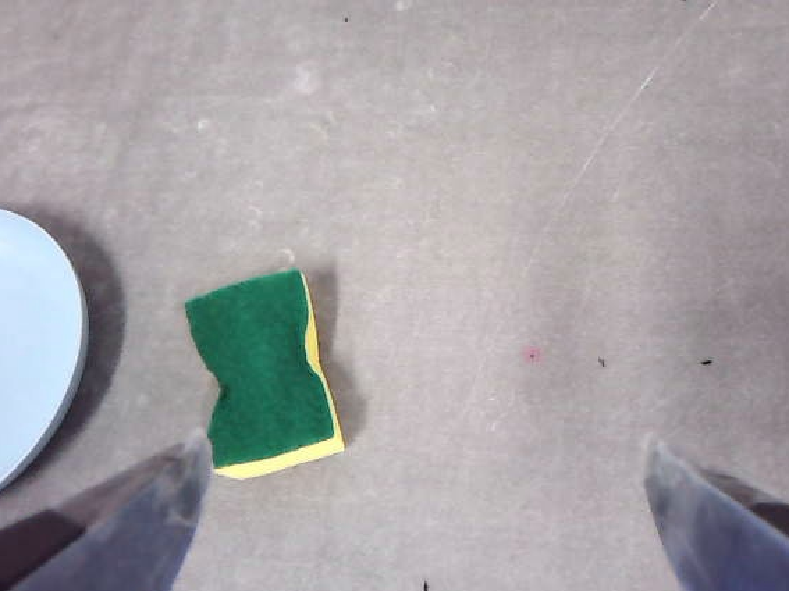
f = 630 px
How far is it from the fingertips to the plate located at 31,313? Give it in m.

It's 0.360 m.

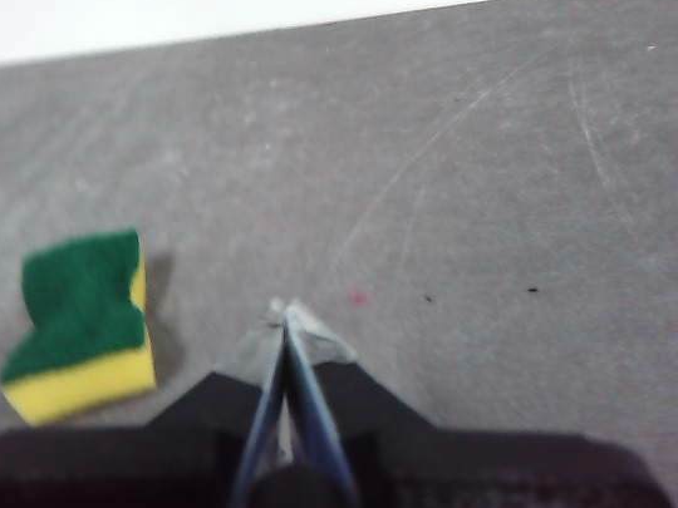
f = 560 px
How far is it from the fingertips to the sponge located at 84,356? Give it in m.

It's 0.161 m.

